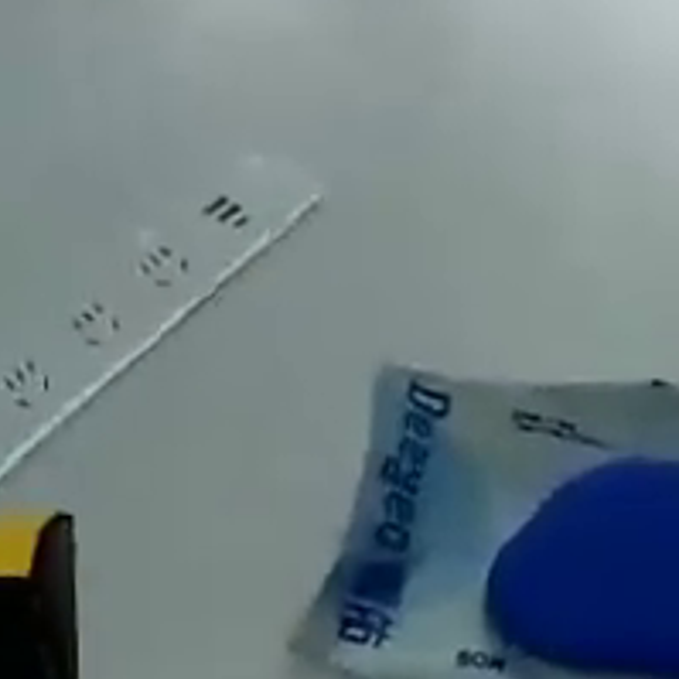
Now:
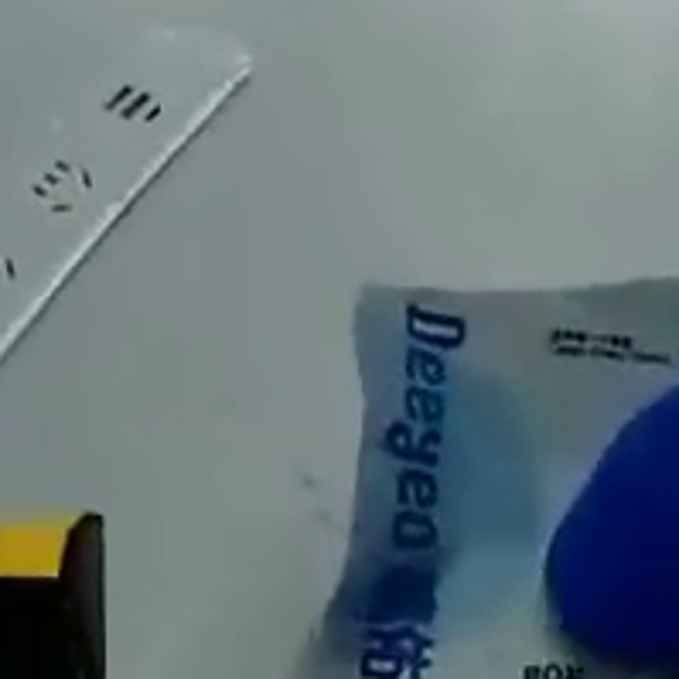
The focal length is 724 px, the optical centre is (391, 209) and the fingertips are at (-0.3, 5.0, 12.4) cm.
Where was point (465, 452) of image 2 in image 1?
[438, 488]
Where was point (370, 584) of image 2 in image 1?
[355, 571]
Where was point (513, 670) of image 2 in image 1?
[451, 651]
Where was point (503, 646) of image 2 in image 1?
[449, 632]
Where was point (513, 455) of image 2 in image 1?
[474, 495]
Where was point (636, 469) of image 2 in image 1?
[569, 517]
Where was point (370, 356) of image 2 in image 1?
[379, 412]
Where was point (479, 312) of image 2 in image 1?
[462, 392]
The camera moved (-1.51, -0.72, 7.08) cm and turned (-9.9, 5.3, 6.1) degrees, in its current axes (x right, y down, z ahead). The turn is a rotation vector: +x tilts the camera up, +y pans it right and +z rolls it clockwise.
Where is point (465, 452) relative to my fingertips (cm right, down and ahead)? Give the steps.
Match in image 1: (438, 488)
Lens distortion: too large to triangulate
Depth ≈ 16.0 cm
Right of the camera ≈ 1.7 cm
Down from the camera ≈ 5.6 cm
Offset = (right, down, depth) - fingertips = (1.7, 5.6, 16.0) - (-0.3, 5.0, 12.4) = (2.0, 0.6, 3.6) cm
Is that point where the fingertips would close? no
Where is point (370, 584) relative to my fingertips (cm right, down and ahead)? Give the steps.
Match in image 1: (355, 571)
Lens distortion: noticeable, but triangulation still works here
Corrected for the turn = (355, 571) rotated by (9.9, -5.3, -6.1) degrees = (322, 433)
Shift in y = 433 - 584 = -151 px
Pixels from centre = 433 - 209 = 224 px
Depth = (focal length · move down - pixels from centre · move ahead) / shift = (724 · (-0.72) - 224 · 7.08) / (-151) = (-521.28 - 1585.92) / (-151) = -2107.2 / (-151) = 14.0 cm
Right of the camera ≈ -0.5 cm
Down from the camera ≈ 8.0 cm
Offset = (right, down, depth) - fingertips = (-0.5, 8.0, 14.0) - (-0.3, 5.0, 12.4) = (-0.2, 3.0, 1.6) cm
Is that point where the fingertips would close? no
